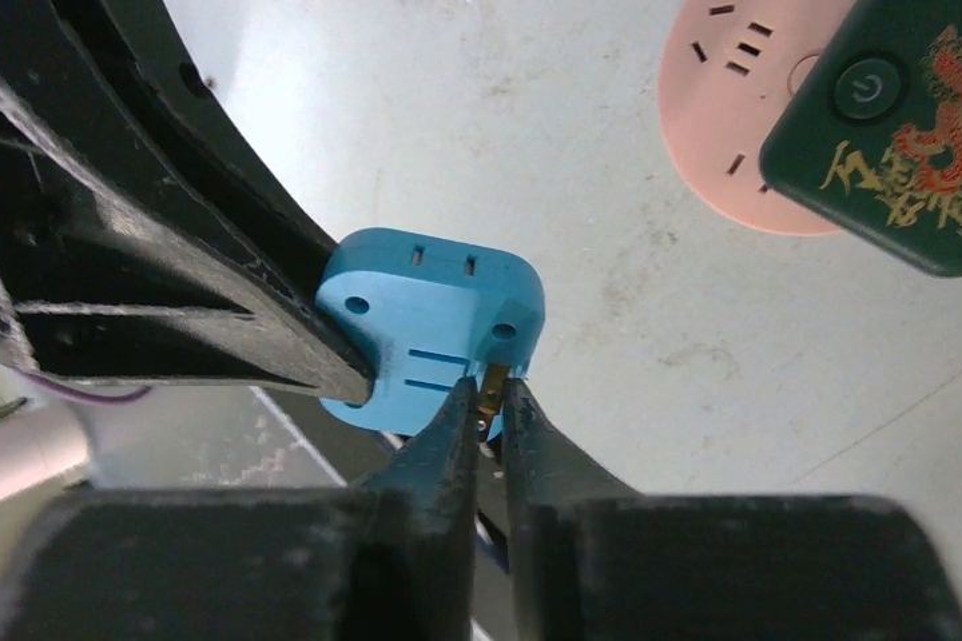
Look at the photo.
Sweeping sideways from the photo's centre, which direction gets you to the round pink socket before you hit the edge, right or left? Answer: right
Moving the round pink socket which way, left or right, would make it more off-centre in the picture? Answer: right
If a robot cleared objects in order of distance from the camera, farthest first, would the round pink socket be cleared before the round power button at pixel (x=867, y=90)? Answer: yes
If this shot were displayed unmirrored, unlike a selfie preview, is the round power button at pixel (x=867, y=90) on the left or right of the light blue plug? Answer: right
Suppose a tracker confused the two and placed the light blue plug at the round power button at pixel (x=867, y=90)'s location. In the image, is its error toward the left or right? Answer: right
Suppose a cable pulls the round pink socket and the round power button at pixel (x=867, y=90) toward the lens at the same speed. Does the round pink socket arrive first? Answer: no
